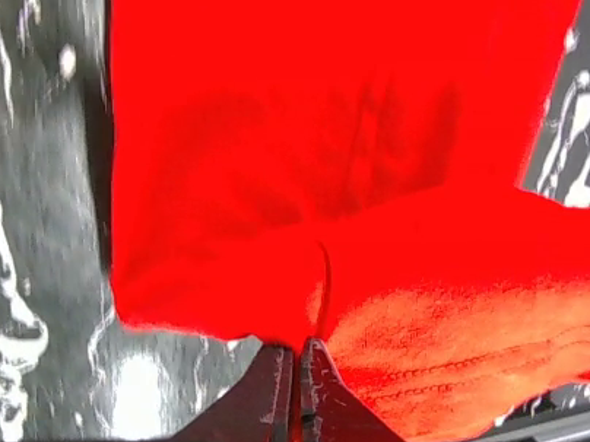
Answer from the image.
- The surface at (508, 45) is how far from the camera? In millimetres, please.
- Roughly 276mm from the viewpoint.
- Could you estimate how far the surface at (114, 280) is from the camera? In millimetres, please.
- 252mm or so.
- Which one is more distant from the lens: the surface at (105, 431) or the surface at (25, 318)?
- It would be the surface at (105, 431).
